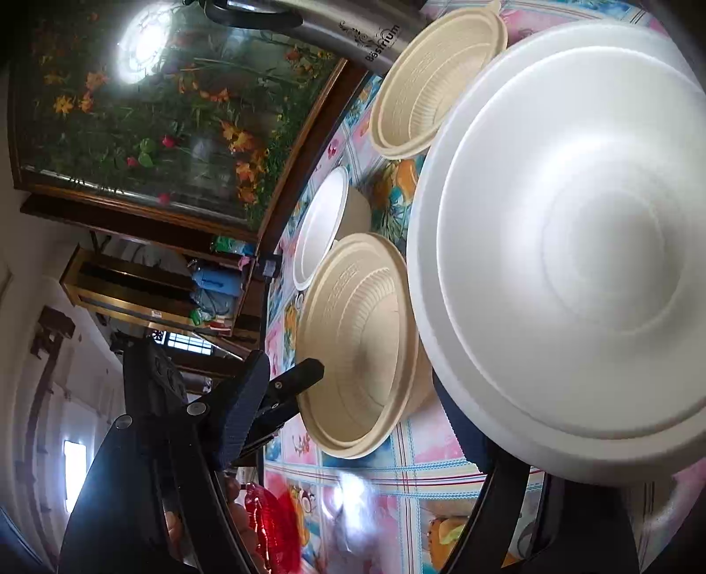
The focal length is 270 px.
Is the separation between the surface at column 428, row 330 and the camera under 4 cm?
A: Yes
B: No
B

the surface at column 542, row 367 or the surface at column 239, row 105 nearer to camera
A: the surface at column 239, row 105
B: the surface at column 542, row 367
B

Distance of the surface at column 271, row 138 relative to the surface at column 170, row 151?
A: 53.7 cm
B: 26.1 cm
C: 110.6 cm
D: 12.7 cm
A

